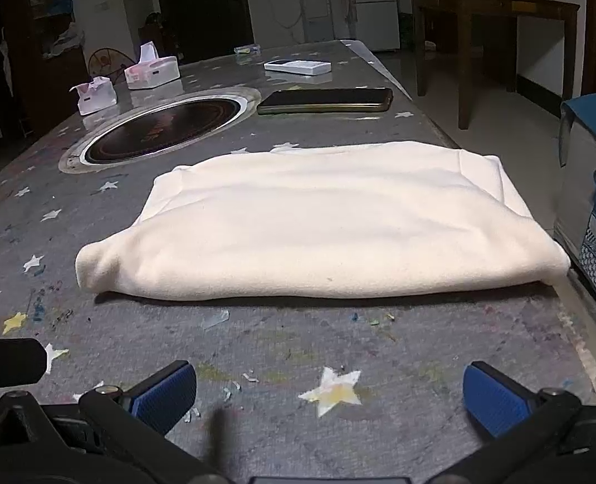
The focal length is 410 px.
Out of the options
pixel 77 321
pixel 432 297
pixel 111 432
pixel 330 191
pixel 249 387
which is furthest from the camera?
pixel 330 191

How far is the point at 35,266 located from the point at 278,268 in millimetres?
229

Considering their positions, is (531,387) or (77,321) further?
(77,321)

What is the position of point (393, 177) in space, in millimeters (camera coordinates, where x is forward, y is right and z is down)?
(276, 65, -45)

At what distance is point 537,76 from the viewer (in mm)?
2324

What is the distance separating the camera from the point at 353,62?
73.6 cm

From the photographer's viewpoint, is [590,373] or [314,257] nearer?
[590,373]

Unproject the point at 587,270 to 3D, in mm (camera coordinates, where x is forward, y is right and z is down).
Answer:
(914, 777, 68)

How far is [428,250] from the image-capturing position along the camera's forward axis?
0.20 meters

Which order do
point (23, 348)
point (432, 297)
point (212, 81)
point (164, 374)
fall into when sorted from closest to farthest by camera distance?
point (164, 374) < point (23, 348) < point (432, 297) < point (212, 81)

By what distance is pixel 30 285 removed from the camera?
27.5 cm

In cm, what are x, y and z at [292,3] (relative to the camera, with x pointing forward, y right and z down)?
(428.6, -10.7, -279.9)

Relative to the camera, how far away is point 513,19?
2417 millimetres

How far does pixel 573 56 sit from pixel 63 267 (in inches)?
103.42

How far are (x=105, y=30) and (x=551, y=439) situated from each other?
4.66 m

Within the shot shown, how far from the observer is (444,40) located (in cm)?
369.3

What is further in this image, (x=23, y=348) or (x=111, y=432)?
(x=23, y=348)

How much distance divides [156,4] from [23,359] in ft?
17.16

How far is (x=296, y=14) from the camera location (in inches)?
171.84

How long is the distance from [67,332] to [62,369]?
0.105 feet

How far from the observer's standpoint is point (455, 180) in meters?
0.25

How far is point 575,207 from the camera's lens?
100.1cm

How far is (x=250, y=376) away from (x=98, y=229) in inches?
8.74
